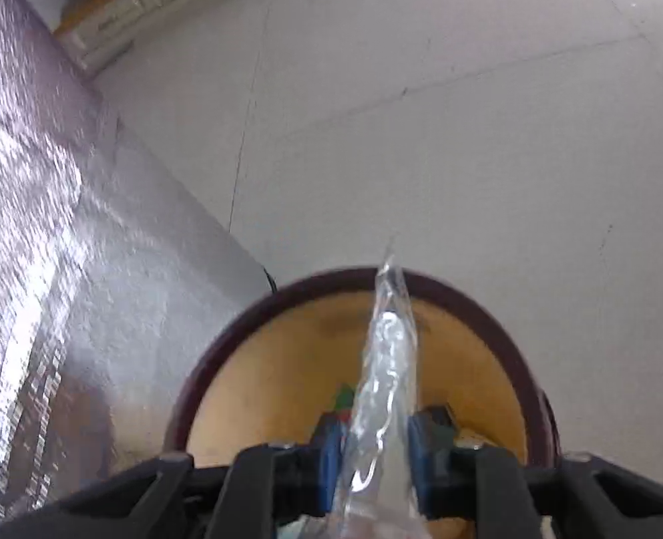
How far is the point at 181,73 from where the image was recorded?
1346 mm

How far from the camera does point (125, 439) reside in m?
0.32

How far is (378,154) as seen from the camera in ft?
2.56

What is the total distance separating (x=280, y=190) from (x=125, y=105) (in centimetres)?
90.7

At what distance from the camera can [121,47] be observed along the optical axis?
184.1cm

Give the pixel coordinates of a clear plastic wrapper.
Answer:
[384, 372]

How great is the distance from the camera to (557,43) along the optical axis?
765 millimetres

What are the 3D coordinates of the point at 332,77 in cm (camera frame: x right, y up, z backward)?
(-0.3, 39.6, -96.9)

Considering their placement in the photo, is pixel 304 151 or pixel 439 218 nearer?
pixel 439 218

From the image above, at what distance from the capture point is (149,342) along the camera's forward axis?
38.3cm

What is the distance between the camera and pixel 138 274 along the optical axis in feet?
1.29

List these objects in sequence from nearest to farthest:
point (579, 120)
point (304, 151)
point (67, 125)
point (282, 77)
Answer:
1. point (67, 125)
2. point (579, 120)
3. point (304, 151)
4. point (282, 77)

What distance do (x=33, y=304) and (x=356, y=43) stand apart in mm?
924

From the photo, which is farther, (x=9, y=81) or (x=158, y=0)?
(x=158, y=0)

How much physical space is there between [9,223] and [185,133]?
0.89 metres

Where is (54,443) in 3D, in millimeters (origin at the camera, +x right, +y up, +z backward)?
(-178, -105, -265)

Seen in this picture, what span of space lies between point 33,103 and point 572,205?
0.61 metres

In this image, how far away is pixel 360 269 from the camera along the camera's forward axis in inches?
12.92
